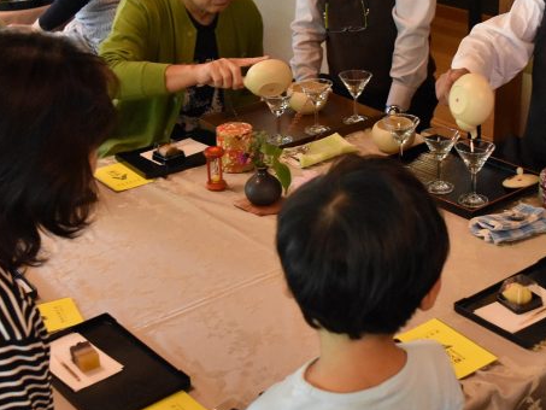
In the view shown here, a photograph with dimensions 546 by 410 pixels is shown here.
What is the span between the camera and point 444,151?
6.76ft

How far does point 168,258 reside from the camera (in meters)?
1.83

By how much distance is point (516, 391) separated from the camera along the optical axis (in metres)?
1.43

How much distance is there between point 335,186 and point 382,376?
0.78 feet

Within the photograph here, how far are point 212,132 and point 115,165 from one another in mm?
302

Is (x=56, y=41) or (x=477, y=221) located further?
(x=477, y=221)

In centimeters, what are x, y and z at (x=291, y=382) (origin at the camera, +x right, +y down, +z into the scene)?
(2, 21, 112)

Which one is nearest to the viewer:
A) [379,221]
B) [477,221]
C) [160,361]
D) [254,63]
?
[379,221]

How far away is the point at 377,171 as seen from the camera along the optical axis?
109cm

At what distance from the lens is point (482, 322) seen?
158cm

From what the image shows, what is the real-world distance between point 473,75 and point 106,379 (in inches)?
42.2

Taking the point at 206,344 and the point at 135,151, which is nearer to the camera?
the point at 206,344

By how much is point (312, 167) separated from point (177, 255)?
1.60 feet

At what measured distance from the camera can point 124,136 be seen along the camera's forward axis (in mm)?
2525

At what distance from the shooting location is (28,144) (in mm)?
1060

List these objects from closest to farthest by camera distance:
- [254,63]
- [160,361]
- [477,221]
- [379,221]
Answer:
[379,221], [160,361], [477,221], [254,63]

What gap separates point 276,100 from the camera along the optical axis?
229 cm

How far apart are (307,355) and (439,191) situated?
2.24ft

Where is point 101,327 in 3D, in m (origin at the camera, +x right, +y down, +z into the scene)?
(-0.29, 0.21, 1.60)

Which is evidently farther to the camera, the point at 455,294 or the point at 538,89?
the point at 538,89

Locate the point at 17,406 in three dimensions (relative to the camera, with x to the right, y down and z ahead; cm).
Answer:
(-29, 23, 108)

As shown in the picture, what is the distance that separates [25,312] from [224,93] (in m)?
1.62

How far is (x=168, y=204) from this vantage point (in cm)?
206
